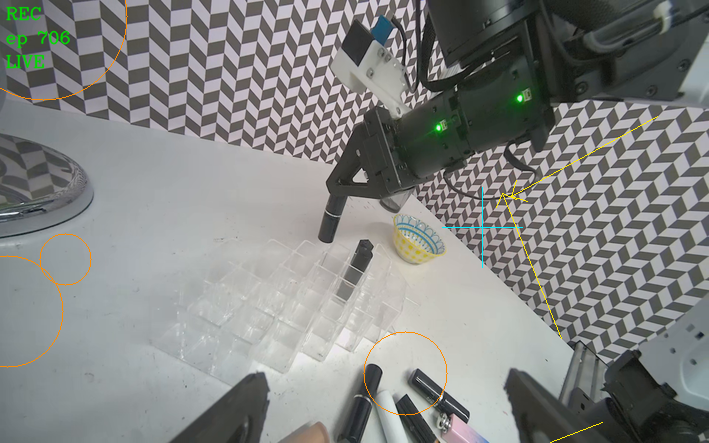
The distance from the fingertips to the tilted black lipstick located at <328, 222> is 236 mm.
